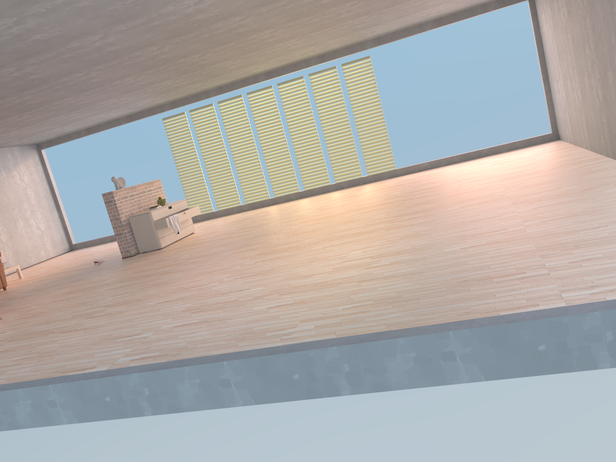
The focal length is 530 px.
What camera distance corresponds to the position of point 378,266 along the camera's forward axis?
4.02m

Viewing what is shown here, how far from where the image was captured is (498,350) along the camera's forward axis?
2.16m

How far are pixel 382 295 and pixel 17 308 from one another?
4.99 m

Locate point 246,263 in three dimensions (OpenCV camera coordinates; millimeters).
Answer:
(-621, 333, 5423)

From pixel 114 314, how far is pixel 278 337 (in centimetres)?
225

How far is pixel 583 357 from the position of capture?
81.9 inches

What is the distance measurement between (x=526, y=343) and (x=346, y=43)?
25.7 feet

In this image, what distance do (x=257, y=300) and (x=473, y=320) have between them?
202 cm

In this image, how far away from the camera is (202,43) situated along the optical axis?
6.39m

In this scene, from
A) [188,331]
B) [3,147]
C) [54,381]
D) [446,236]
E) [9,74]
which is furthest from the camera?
[3,147]

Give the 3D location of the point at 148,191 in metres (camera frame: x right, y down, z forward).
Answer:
(-2.70, -0.67, 9.07)

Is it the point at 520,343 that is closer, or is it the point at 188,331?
the point at 520,343

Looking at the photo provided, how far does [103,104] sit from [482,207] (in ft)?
21.5

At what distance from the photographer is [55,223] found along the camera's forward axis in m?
11.8

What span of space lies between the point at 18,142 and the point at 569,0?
32.9 feet

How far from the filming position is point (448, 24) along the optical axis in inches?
356

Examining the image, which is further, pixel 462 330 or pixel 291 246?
pixel 291 246

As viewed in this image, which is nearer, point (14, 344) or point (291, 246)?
point (14, 344)

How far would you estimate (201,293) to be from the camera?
4651 millimetres

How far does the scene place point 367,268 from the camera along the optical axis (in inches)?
159

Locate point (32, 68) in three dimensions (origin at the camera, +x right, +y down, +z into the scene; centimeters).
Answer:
(-285, -168, 552)

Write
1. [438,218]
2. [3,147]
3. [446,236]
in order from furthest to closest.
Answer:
[3,147] > [438,218] > [446,236]

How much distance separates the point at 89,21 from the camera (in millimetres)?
4543
